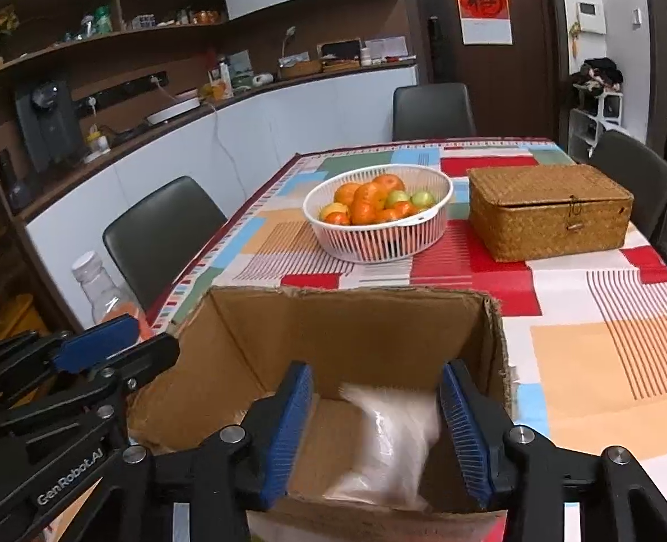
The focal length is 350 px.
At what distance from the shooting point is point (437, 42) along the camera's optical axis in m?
1.78

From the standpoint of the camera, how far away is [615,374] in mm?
260

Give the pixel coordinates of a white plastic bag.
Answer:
(388, 445)

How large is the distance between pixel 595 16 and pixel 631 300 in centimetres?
212.5

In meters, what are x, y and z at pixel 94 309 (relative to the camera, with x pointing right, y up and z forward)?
(-0.293, -0.044, 0.345)

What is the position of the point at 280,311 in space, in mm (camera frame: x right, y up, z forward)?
(-42, -31, 269)

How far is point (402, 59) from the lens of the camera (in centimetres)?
166.1

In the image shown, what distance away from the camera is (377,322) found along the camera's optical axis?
0.25 metres

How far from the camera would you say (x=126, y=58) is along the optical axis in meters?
1.26

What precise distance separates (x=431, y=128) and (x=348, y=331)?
1.44 meters

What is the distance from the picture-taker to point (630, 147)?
0.52 meters

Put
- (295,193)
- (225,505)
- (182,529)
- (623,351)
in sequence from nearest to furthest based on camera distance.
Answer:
1. (225,505)
2. (182,529)
3. (623,351)
4. (295,193)

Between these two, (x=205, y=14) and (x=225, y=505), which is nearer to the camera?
(x=225, y=505)

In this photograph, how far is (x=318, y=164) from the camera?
1.02 m

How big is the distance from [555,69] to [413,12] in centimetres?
96.5

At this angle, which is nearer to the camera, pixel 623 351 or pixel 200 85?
pixel 623 351

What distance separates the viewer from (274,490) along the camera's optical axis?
7.3cm

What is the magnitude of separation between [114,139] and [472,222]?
1479 mm
